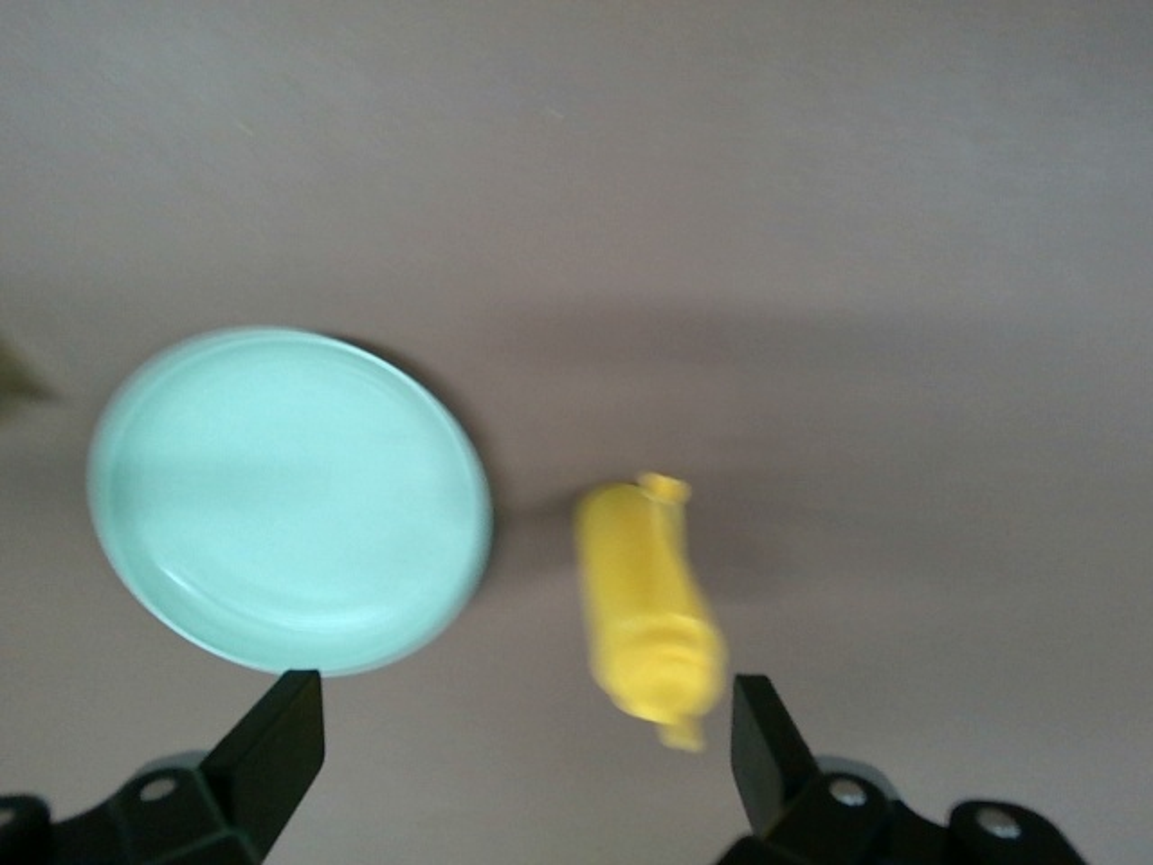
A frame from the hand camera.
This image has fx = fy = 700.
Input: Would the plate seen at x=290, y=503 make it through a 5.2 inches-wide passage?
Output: no
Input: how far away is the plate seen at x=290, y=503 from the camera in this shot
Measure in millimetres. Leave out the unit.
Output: 387
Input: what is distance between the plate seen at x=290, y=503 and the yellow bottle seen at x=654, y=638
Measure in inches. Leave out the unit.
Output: 8.9
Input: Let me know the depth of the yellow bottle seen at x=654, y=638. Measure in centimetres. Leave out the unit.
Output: 27.3
